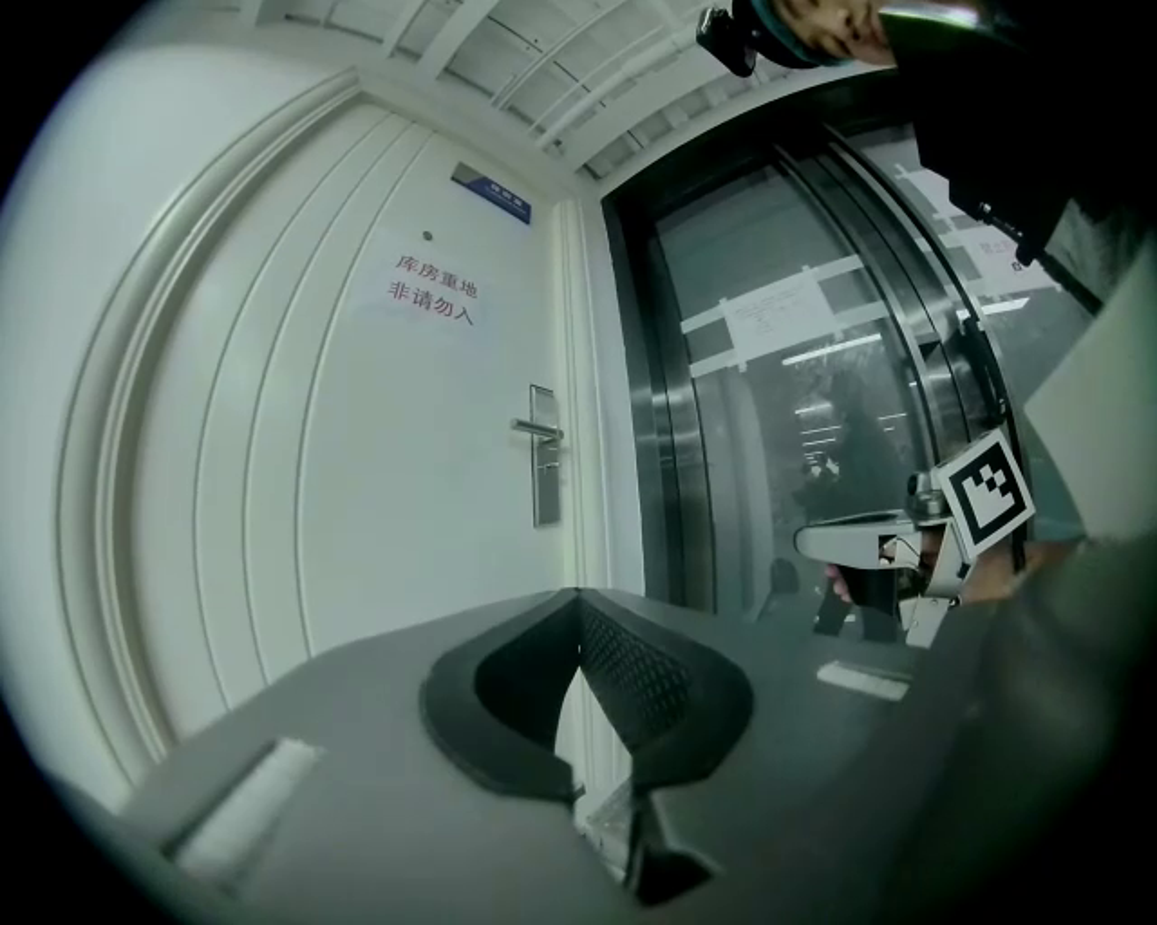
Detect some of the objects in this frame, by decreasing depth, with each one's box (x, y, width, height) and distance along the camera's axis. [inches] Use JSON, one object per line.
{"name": "white paper sign", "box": [721, 271, 120, 92], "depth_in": 26.4}
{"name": "white paper sign", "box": [349, 235, 137, 101], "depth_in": 16.7}

